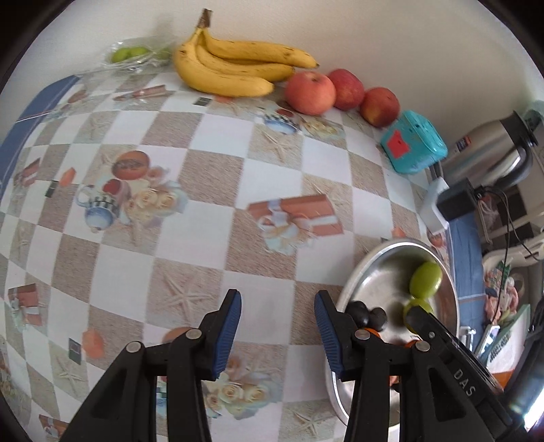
Prompt: Determine whether the spot at (x=302, y=391) is positioned at a distance of less than 80 millimetres from the camera.
[A] No
[B] Yes
Response: [A] No

Prompt: Depth to the spot at (x=306, y=88), please.
[A] 221 millimetres
[B] 449 millimetres
[C] 912 millimetres
Response: [A] 221 millimetres

Prompt: Calculate the distance from the spot at (x=306, y=88) to the spot at (x=303, y=325).
[A] 281 millimetres
[B] 145 millimetres
Response: [A] 281 millimetres

